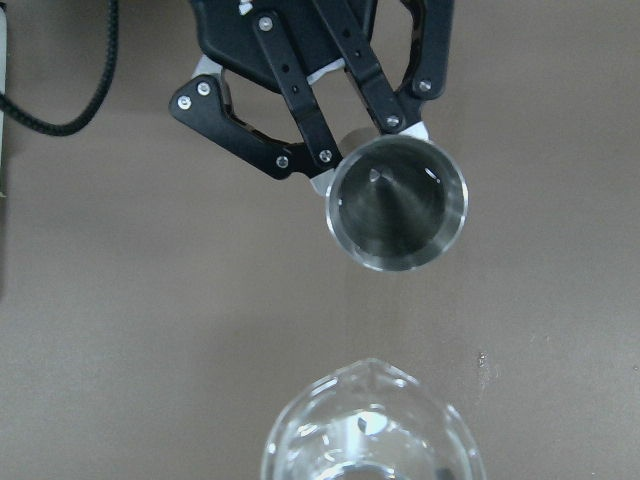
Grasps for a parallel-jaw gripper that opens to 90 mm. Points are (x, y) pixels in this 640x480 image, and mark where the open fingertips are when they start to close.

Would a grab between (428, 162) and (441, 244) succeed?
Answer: No

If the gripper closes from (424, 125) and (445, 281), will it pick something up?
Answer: Yes

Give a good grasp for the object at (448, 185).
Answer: [[349, 129], [422, 292]]

